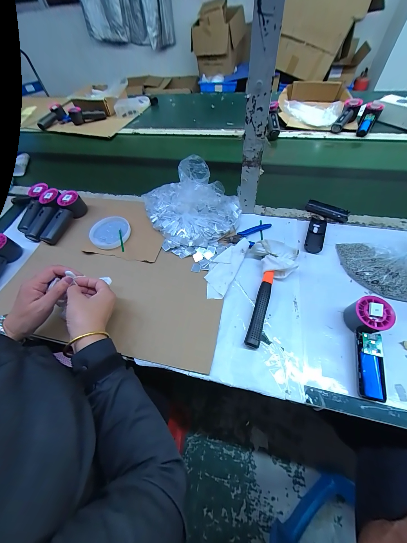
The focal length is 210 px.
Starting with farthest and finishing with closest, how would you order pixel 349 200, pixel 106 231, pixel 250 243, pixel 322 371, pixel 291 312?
1. pixel 349 200
2. pixel 106 231
3. pixel 250 243
4. pixel 291 312
5. pixel 322 371

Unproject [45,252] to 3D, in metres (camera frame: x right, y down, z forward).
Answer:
(-0.479, -0.058, 0.630)

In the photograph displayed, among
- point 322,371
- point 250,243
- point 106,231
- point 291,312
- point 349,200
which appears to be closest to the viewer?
point 322,371

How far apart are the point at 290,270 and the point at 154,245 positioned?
370 mm

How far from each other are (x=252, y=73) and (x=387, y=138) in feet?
2.064

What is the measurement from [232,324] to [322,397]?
181 mm

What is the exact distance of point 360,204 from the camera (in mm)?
686

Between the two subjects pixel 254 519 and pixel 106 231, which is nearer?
pixel 106 231

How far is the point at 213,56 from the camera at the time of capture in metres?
1.987

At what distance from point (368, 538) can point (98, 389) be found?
16.68 inches

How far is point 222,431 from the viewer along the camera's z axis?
2.885ft

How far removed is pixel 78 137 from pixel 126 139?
10.05 inches

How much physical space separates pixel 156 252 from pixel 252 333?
1.214 feet

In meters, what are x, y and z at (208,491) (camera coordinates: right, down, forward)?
(0.020, 0.836, 0.792)

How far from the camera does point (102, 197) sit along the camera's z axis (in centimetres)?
65.7

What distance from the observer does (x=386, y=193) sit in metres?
0.642

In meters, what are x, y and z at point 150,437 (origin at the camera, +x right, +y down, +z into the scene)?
(-0.065, 0.204, 0.257)

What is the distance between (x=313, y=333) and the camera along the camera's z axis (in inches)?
15.10

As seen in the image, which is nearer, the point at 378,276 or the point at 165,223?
the point at 378,276

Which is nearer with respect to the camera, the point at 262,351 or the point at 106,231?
the point at 262,351

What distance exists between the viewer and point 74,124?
100.3 cm

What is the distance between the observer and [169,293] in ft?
1.652

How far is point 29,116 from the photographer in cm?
110.9
